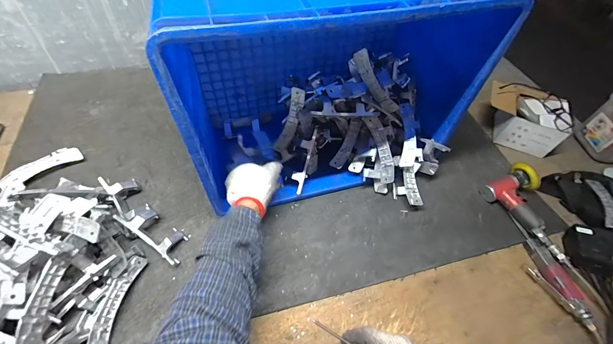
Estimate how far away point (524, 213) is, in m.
0.606
